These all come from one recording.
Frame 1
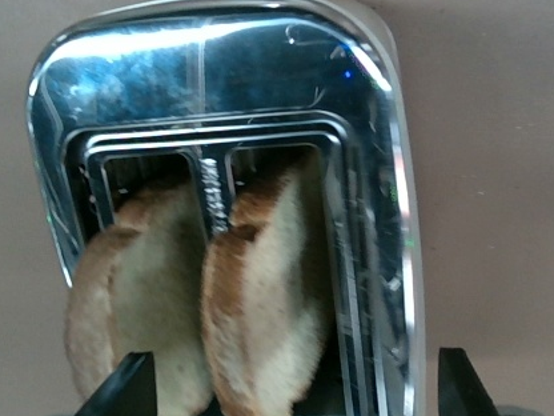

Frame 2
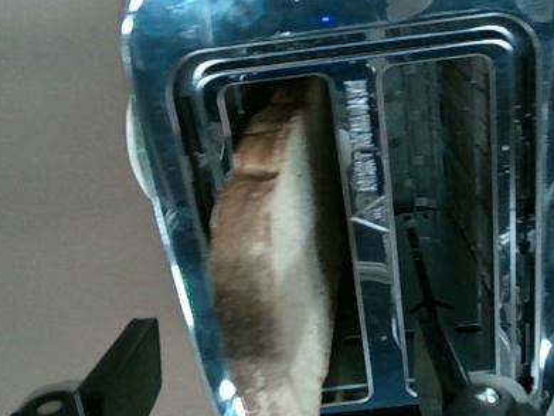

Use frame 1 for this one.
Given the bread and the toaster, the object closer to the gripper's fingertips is the bread.
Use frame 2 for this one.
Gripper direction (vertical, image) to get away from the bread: down.
